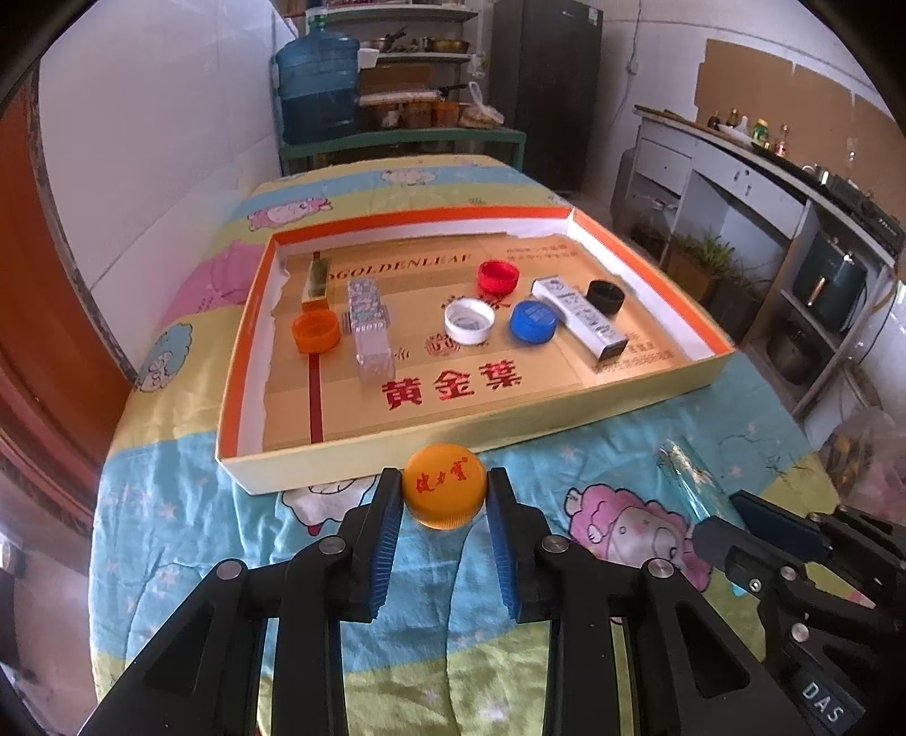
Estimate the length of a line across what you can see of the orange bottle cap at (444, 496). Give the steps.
Physical size ≈ 3.1 cm
Opposite edges: (444, 443), (444, 530)
Size in the image = 530 − 443 = 87 px
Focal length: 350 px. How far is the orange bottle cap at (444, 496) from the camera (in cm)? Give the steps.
Distance from the camera = focal length × physical size ÷ size in the image = 350 × 3.1 ÷ 87 = 12.5 cm
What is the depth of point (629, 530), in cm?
13.5
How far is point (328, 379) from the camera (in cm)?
19.0
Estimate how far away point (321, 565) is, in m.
0.07
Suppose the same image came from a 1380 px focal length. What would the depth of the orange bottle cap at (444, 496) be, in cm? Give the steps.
Distance from the camera = focal length × physical size ÷ size in the image = 1380 × 3.1 ÷ 87 = 49.2 cm
